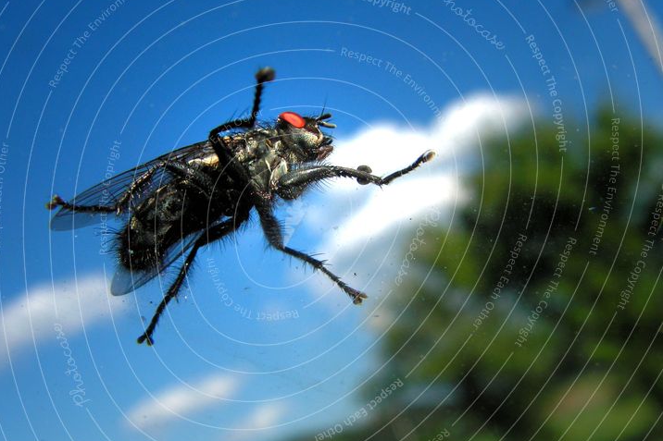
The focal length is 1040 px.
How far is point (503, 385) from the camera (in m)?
0.045
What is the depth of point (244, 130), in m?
0.046
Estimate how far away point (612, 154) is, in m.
0.045
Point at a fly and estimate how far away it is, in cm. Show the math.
Pixel: (214, 195)
Edge pixels: (53, 228), (431, 151)
Span in pixels = √((431 - 53)² + (228 - 151)²) = 386 px
Physical span ≈ 1.7 cm
Depth = focal length × physical span / span in pixels = 1040 × 1.7 / 386 = 4.6 cm
